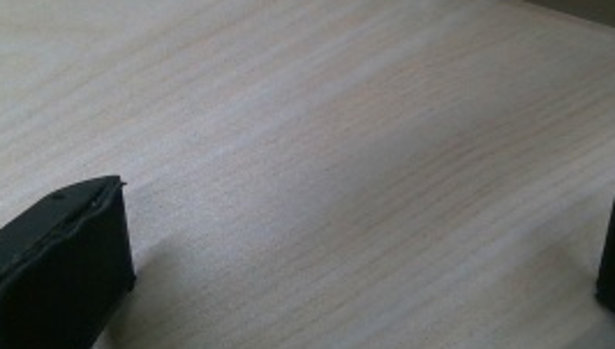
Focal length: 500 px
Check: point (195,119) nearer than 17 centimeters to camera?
Yes.
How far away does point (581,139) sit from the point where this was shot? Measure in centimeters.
I'd estimate 11.3 centimeters.
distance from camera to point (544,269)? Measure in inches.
It's about 3.9 inches away.
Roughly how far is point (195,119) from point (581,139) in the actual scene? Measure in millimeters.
Just about 89 millimeters.
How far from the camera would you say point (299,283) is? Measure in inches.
4.0 inches, roughly.
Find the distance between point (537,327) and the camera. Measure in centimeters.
It's 9.5 centimeters away.
